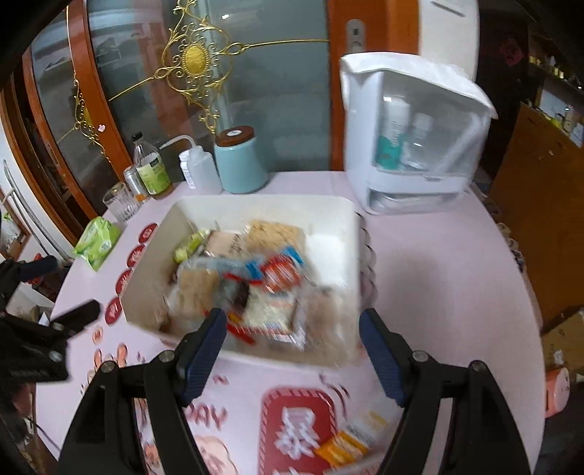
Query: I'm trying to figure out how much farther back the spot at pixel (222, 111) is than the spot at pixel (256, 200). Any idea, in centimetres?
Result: 9.4cm
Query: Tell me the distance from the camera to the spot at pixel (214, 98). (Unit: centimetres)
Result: 41.8cm
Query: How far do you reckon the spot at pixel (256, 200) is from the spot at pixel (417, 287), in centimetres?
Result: 30.0cm
